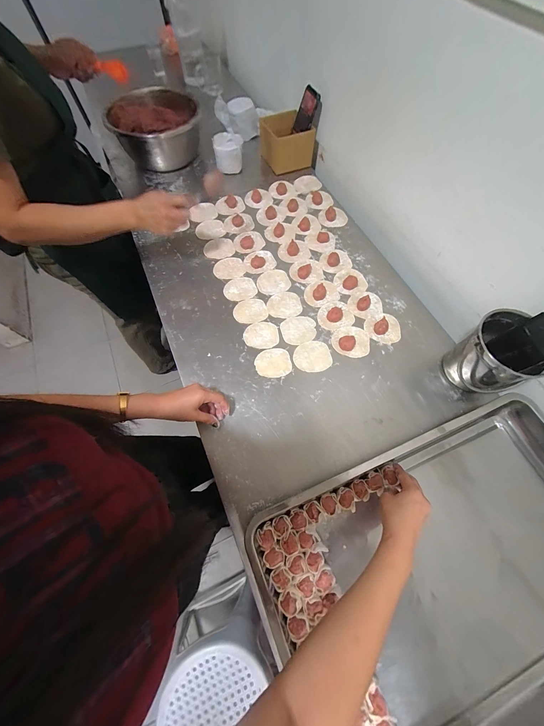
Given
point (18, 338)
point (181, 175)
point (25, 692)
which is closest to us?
point (25, 692)

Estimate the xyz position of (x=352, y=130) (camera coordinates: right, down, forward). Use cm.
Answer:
(22.6, -64.6, 72.4)

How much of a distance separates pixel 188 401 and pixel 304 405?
23.1 cm

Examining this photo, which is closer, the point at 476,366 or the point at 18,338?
the point at 476,366

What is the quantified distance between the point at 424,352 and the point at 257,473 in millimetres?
458

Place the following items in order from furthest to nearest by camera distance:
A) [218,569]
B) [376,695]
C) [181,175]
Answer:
[218,569] → [181,175] → [376,695]

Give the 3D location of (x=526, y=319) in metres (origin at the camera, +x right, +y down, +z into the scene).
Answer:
(0.467, -0.080, 0.473)

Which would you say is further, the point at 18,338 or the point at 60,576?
the point at 18,338

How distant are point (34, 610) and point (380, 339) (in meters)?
0.620

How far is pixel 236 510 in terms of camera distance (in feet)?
1.532

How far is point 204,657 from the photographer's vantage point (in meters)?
0.643

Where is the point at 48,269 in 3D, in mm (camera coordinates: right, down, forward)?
(-590, -246, 698)

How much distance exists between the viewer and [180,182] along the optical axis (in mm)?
813

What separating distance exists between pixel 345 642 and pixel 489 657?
0.290 m

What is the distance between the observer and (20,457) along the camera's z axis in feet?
0.577

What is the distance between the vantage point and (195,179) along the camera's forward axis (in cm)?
83.3

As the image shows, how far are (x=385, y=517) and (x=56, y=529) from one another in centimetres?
38.3

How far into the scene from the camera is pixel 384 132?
2.244 feet

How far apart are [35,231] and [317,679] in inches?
31.16

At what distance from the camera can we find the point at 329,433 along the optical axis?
0.515m

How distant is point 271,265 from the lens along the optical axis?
2.260 ft

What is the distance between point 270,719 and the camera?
8.79 inches

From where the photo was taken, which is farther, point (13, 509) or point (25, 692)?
point (13, 509)
